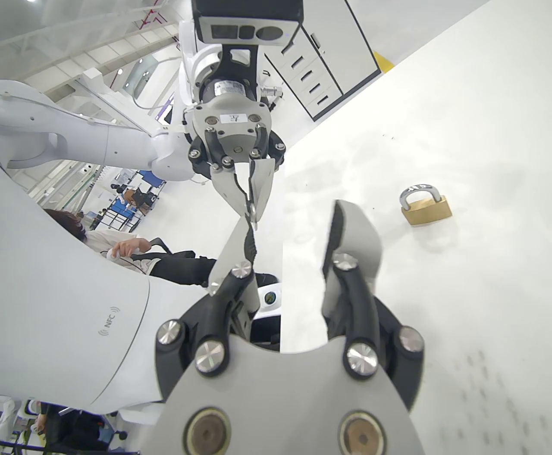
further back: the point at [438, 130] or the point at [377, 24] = the point at [377, 24]
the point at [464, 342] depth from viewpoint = 16.2 centimetres
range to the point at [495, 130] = 23.0 centimetres
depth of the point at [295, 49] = 164.1 centimetres
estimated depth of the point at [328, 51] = 166.0 centimetres
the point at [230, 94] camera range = 19.6 centimetres
